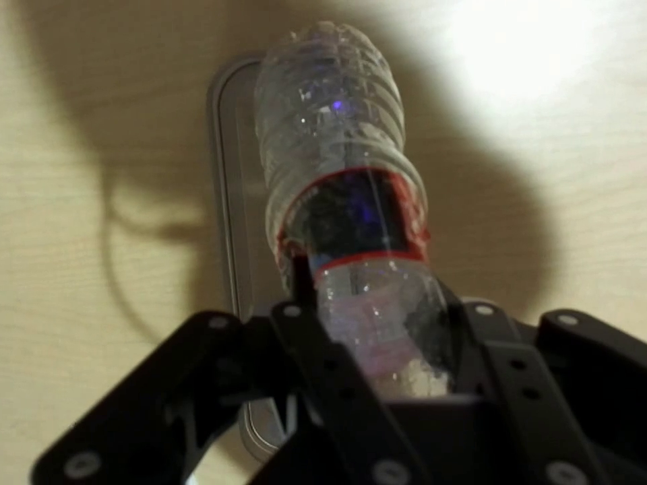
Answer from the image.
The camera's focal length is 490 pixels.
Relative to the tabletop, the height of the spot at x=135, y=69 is zero centimetres.
